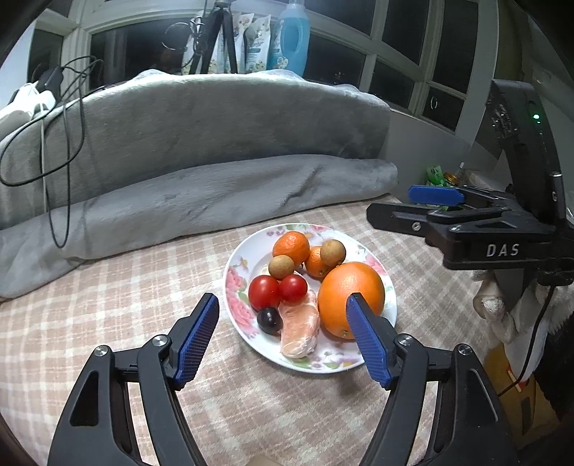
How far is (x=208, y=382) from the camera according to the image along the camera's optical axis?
6.09 inches

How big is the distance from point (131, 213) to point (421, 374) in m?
0.294

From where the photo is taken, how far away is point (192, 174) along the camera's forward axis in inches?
10.43

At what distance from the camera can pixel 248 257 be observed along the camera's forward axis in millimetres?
235

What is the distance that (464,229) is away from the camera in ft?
0.244

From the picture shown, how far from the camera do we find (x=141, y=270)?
0.744 feet

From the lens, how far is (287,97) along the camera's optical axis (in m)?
0.273

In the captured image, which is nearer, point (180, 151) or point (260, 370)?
point (260, 370)

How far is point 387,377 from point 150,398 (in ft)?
0.260

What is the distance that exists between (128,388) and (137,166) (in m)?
0.258

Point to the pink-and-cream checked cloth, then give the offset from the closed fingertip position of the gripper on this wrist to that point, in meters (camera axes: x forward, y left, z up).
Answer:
[118, 287], offset (0.071, 0.192, -0.023)

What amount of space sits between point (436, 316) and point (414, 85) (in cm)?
204.3

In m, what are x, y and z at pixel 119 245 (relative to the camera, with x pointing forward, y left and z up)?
(0.227, 0.210, -0.009)

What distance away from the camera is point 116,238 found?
0.220m

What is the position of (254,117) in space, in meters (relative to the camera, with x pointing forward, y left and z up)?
(0.274, 0.039, 0.168)

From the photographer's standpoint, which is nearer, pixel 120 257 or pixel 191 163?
pixel 120 257

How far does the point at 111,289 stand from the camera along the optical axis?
0.197 m

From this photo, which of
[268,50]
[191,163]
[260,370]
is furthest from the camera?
[268,50]
